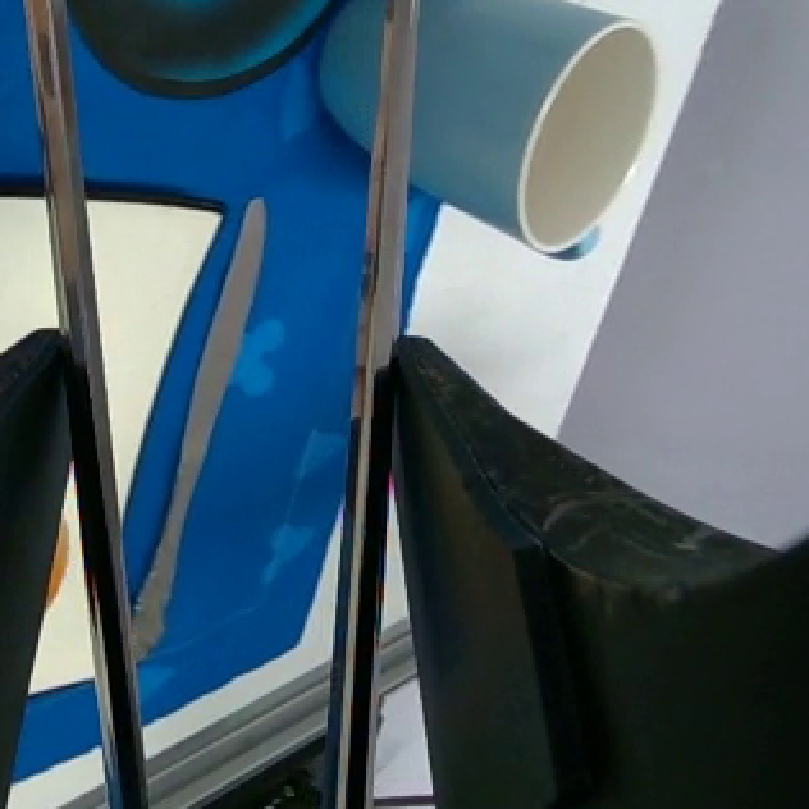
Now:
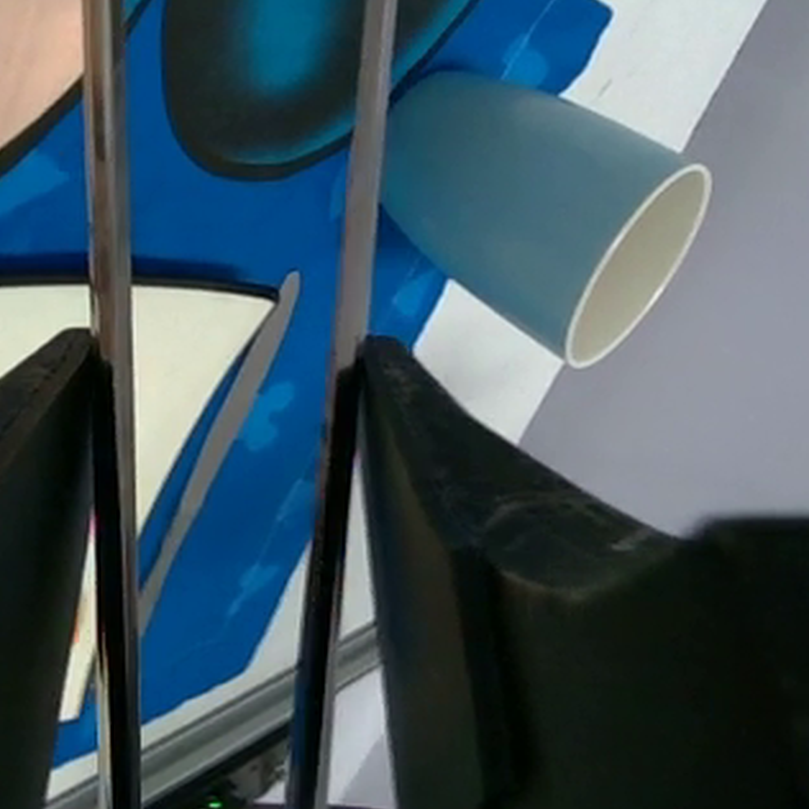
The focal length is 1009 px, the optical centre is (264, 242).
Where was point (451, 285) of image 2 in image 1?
[444, 210]
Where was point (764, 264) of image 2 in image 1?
[802, 183]
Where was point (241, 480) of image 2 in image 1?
[247, 429]
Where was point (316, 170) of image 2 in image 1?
[257, 88]
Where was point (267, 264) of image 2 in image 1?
[215, 183]
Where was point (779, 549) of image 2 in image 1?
on the gripper
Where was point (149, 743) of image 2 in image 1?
[206, 726]
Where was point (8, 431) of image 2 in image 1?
on the gripper
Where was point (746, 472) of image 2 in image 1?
out of view
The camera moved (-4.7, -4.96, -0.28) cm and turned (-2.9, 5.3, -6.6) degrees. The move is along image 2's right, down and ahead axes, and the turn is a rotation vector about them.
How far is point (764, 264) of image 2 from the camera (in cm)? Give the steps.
In image 1: (802, 183)
Lens distortion: small
Corrected for the turn = (802, 183) rotated by (2.9, -5.3, 6.6) degrees = (695, 190)
Shift in y = 190 − 264 = -74 px
Pixels from centre = 190 − 242 = -52 px
Depth = (focal length × move down − pixels from centre × move ahead) ÷ shift = (1009 × (-4.96) − (-52) × (-0.28)) ÷ (-74) = (-5004.64 − 14.56) ÷ (-74) = -5019.2 ÷ (-74) = 67.8 cm
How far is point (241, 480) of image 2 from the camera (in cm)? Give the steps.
In image 1: (247, 429)
Lens distortion: small
Corrected for the turn = (247, 429) rotated by (2.9, -5.3, 6.6) degrees = (135, 369)
Shift in y = 369 − 480 = -111 px
Pixels from centre = 369 − 242 = 127 px
Depth = (focal length × move down − pixels from centre × move ahead) ÷ shift = (1009 × (-4.96) − 127 × (-0.28)) ÷ (-111) = (-5004.64 − (-35.56)) ÷ (-111) = -4969.08 ÷ (-111) = 44.8 cm
